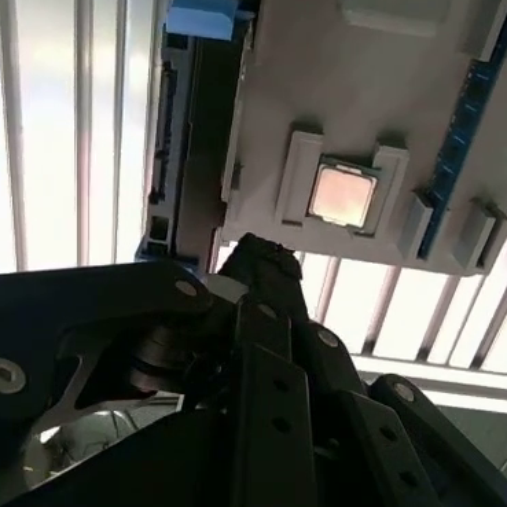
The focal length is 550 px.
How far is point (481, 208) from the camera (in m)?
0.310
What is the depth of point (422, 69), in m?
0.277
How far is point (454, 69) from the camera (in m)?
0.277
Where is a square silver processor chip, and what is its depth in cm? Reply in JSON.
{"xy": [344, 190], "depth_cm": 30.5}
